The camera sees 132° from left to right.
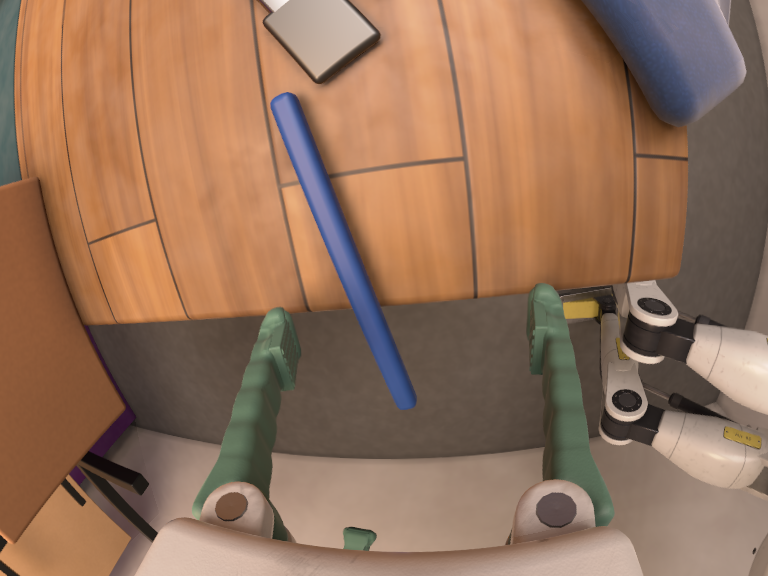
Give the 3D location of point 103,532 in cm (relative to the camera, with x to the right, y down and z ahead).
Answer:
(-98.1, 85.5, 63.2)

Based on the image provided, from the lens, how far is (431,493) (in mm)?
1141

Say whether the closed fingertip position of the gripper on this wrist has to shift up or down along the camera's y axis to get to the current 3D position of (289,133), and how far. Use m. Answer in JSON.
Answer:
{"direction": "up", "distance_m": 0.093}

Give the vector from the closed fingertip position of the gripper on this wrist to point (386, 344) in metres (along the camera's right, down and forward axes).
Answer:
(-0.012, 0.014, 0.011)

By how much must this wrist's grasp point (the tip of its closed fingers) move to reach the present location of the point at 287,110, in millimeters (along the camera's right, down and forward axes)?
(-60, -104, -35)

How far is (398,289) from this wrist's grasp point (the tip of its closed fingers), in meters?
0.021

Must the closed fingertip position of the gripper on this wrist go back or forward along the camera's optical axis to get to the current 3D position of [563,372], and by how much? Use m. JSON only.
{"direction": "back", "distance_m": 0.076}

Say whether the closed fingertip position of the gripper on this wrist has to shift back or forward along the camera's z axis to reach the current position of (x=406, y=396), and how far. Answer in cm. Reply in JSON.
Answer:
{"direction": "forward", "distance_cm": 2.4}

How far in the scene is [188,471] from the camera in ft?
4.311

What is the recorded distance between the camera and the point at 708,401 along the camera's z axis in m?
1.055

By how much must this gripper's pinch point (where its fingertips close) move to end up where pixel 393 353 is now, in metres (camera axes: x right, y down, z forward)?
(-0.008, 0.019, 0.014)

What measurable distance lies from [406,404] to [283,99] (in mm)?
188

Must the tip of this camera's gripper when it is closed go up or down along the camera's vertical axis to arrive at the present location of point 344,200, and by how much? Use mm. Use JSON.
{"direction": "up", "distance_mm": 64}

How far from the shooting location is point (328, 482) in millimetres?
1255

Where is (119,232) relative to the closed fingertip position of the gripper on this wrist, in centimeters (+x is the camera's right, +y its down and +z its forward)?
(-21.5, -6.1, 2.0)

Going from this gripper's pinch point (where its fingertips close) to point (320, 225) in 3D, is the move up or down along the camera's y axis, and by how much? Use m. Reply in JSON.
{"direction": "up", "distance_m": 0.050}

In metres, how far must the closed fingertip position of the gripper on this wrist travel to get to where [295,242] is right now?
0.078

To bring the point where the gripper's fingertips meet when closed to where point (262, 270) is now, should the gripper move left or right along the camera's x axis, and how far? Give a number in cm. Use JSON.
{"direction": "left", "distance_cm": 8.7}

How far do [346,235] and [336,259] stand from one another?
13 mm
